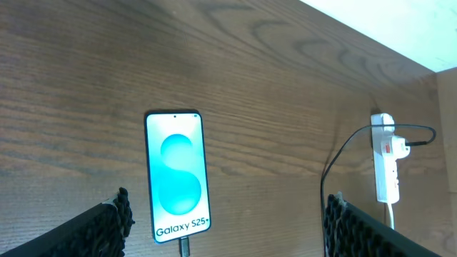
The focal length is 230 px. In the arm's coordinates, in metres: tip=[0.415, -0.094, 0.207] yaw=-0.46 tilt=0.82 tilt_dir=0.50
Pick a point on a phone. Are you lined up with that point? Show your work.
Phone: at (173, 126)
Spot straight below the gripper: (135, 184)
Offset right in the image ~ 0.040 m
Offset up in the image ~ 0.075 m
Image right, in the arm's axes = (cos(yaw), sin(yaw)) = (cos(-0.46), sin(-0.46)) = (0.896, -0.444)
Image up, in the arm's axes = (-sin(yaw), cos(yaw)) = (0.444, 0.896)
Move = offset right * image right + offset up * image up = 0.040 * (0.896, -0.444) + 0.075 * (0.444, 0.896) = (0.069, 0.049) m
Goal = tip + move = (0.415, -0.094) + (0.069, 0.049) = (0.484, -0.045) m
Length of the move = sqrt(0.069**2 + 0.049**2) = 0.085 m
Lined up (within 0.02 m)? 0.085 >= 0.02, so no
